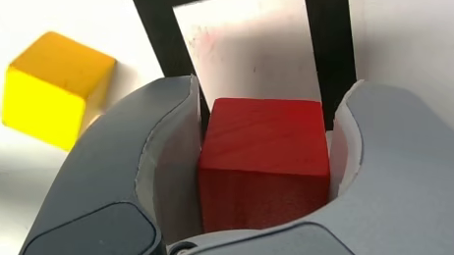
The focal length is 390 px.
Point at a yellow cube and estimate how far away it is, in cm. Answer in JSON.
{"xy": [57, 82], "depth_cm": 18.0}
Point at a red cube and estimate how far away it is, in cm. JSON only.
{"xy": [264, 161], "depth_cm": 11.4}
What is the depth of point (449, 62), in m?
0.179
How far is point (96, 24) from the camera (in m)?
0.200
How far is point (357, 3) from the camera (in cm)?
17.0
